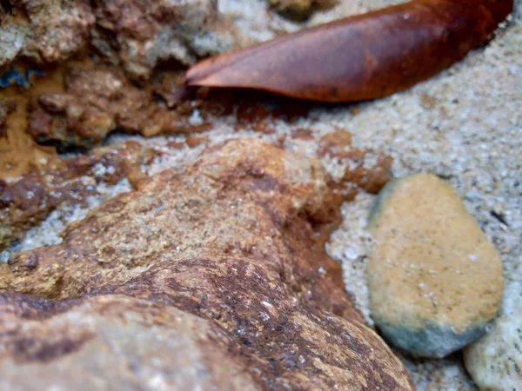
Does the camera see pixel (247, 228) at a greater distance than pixel (507, 116)?
no
Say the depth of pixel (373, 220). Use mm. Just the number.
133
Distance of the small stone near (431, 269) from the lens, in mm? Just the number.
123
What's the distance from my viewpoint to pixel (370, 281), in mm? Just the number.
126
Judging from the image, how far is the small stone near (431, 269) from pixel (247, 228), in mm? Just the number.
40
Measure pixel (370, 281) to pixel (507, 116), straight line. Use mm. Just the number.
50
